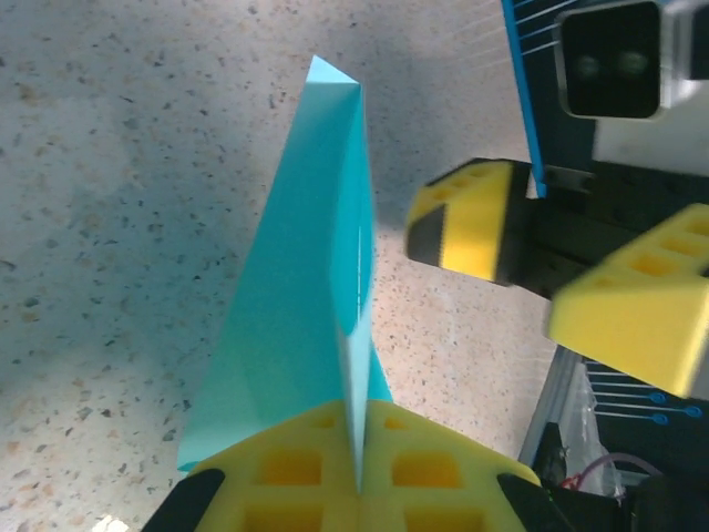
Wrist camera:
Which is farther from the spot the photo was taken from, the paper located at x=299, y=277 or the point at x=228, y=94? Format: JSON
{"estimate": "point at x=228, y=94"}
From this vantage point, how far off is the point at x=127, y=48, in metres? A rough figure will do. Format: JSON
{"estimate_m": 0.13}
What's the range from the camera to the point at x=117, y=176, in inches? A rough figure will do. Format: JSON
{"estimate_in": 5}
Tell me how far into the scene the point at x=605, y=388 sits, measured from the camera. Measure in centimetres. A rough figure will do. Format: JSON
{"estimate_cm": 65}
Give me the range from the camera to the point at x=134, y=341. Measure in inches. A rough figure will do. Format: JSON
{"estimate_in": 5}
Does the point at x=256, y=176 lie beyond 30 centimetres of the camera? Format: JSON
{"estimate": false}
